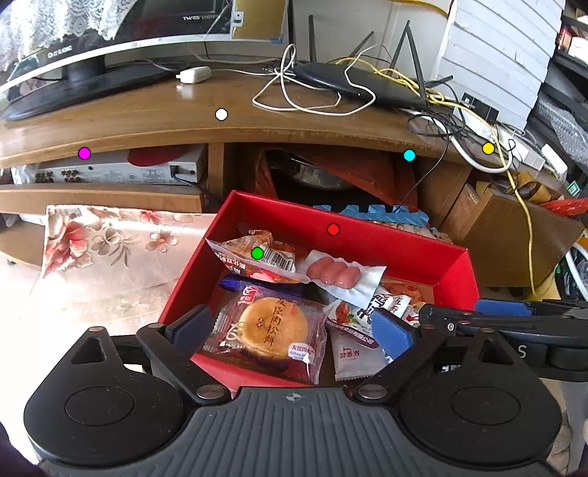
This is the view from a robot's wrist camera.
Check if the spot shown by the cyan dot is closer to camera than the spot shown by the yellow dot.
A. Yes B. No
B. No
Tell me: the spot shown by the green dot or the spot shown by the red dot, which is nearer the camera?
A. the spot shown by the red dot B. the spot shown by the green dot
B. the spot shown by the green dot
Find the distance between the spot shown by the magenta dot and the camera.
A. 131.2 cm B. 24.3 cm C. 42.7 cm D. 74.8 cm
B. 24.3 cm
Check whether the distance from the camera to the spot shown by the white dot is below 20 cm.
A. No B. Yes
A. No
